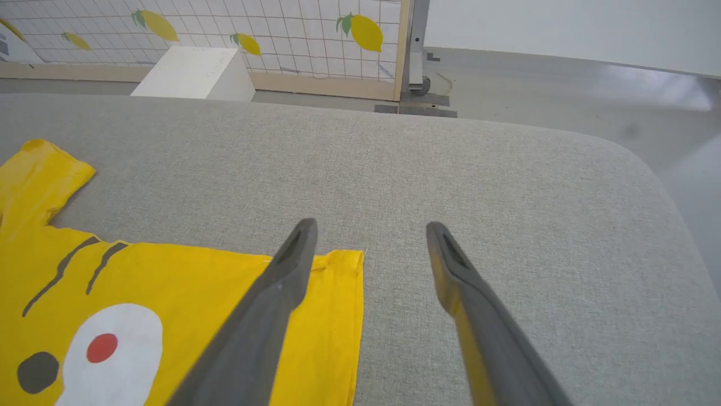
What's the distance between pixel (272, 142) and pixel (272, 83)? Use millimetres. 685 millimetres
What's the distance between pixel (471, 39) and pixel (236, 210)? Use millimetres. 923 millimetres
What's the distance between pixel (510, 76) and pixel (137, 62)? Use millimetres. 1257 millimetres
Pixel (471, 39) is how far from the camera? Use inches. 34.2 inches
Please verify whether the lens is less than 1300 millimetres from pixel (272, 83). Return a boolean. True
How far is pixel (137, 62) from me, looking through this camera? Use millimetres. 894 millimetres
